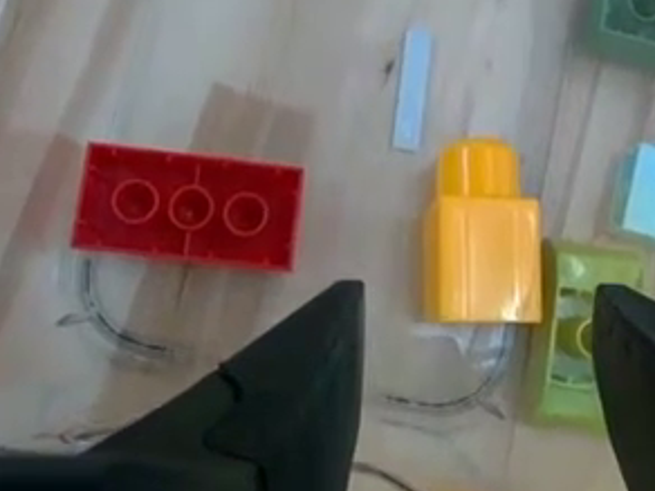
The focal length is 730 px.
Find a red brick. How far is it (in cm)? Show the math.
Location: (189, 209)
Edges: (78, 194), (296, 220)
Size in the image = sqrt((296 - 78)^2 + (220 - 194)^2) = 220 px
Actual size ≈ 6.4 cm
Depth = focal length * actual size / size in the image = 730 * 6.4 / 220 = 21.2 cm
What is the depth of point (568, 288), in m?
0.238
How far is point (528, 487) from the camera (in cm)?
24.4
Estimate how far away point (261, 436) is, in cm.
6.2
